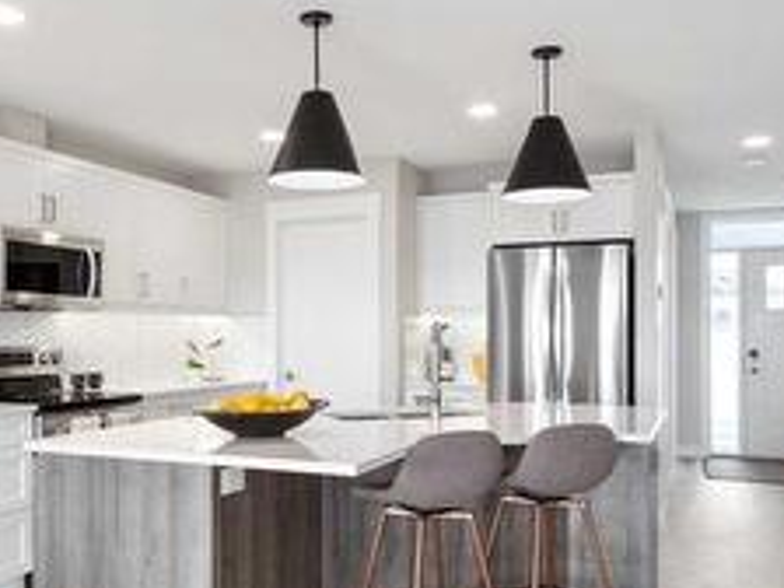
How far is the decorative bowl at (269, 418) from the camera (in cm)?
290.0
